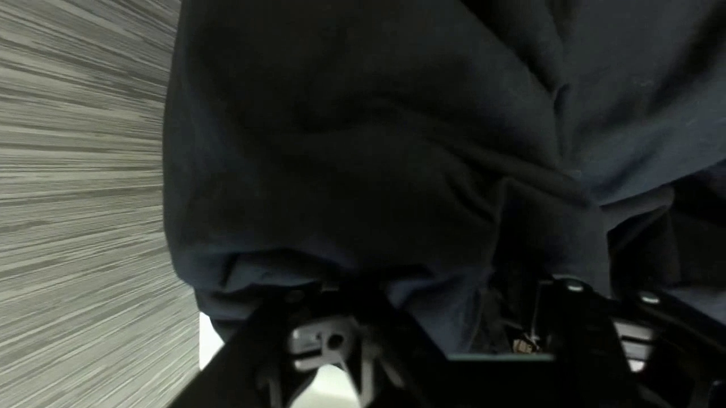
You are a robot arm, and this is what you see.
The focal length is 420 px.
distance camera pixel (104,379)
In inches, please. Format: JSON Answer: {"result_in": 20.4}
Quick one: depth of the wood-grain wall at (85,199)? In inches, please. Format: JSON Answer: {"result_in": 17.2}
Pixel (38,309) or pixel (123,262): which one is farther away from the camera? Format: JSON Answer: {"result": "pixel (123,262)"}
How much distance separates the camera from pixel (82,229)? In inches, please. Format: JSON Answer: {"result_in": 17.4}
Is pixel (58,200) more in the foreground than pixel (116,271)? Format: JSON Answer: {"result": true}
